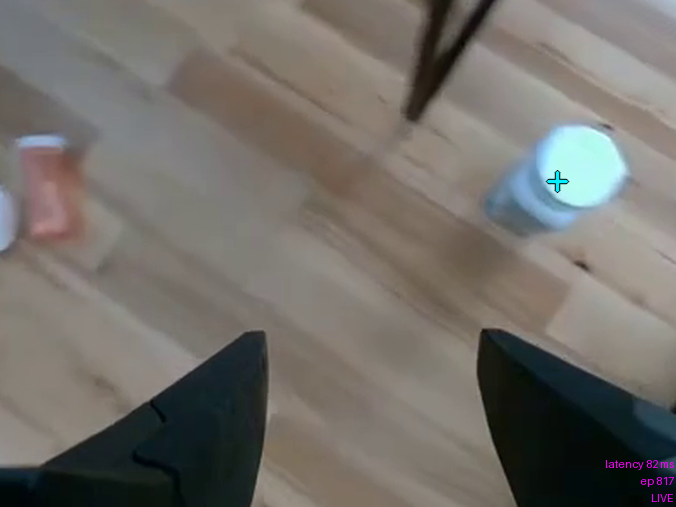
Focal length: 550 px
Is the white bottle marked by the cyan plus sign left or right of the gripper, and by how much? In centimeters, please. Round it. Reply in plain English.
Compared with the fingertips, the white bottle marked by the cyan plus sign sits off to the side by 10 centimetres right.

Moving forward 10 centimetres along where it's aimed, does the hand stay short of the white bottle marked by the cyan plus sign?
Yes.

